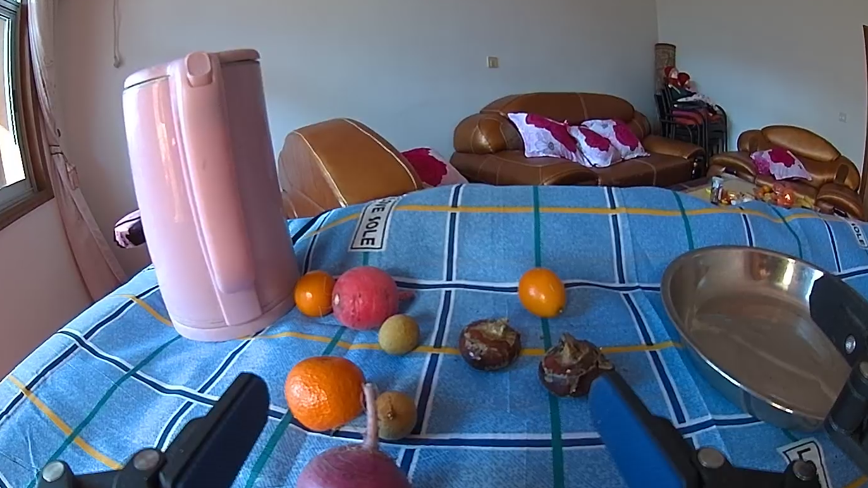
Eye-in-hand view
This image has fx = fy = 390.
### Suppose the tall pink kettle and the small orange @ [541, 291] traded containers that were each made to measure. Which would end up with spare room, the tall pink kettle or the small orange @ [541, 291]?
The small orange

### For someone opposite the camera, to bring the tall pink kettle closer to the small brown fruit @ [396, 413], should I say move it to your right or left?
Left

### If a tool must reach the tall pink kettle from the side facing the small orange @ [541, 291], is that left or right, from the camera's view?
Right

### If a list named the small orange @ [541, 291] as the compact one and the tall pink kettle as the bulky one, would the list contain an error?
No

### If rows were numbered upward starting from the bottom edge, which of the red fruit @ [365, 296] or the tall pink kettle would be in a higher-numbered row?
The tall pink kettle

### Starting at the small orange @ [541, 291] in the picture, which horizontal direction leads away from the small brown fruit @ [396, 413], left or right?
Right

